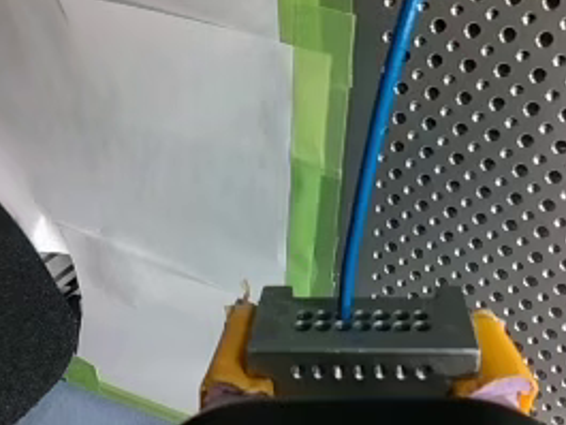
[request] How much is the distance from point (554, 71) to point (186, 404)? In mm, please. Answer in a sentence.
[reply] The distance separating point (554, 71) and point (186, 404) is roughly 522 mm.
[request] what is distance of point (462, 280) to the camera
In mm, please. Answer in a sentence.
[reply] In camera coordinates, point (462, 280) has a depth of 446 mm.
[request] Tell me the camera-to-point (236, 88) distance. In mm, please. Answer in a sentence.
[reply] The camera sees point (236, 88) at a depth of 461 mm.
